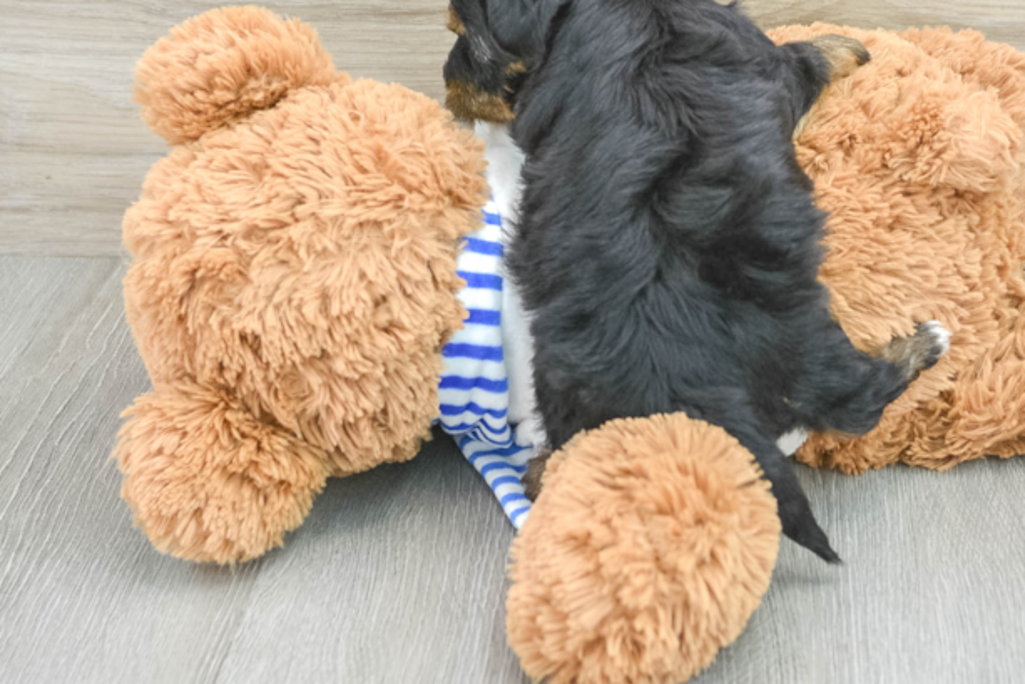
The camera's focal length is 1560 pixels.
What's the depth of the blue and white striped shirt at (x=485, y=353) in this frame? about 22.9in
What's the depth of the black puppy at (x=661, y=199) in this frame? about 21.1in
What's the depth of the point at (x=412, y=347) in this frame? about 22.3in
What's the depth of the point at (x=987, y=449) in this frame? about 25.2in
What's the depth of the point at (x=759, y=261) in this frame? about 21.2in
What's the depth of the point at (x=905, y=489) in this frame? about 24.9in
